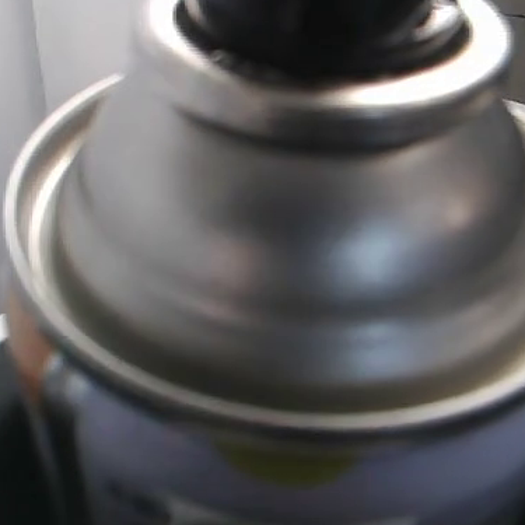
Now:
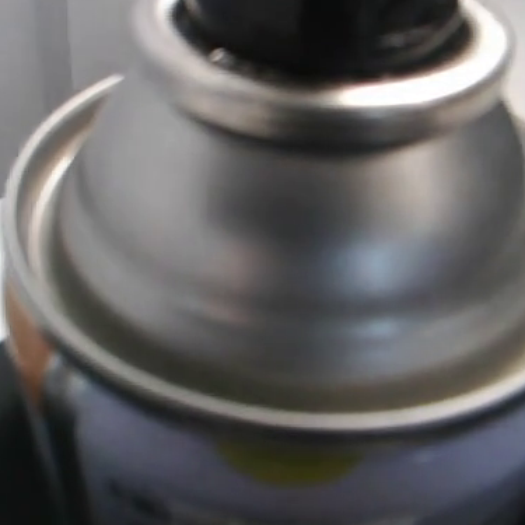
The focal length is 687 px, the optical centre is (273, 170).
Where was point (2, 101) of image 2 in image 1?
out of view
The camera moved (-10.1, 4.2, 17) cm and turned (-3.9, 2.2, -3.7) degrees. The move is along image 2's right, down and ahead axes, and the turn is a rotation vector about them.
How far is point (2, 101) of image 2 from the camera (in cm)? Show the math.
In image 1: out of view, so can't triangulate
Estimated depth ≈ 51.2 cm
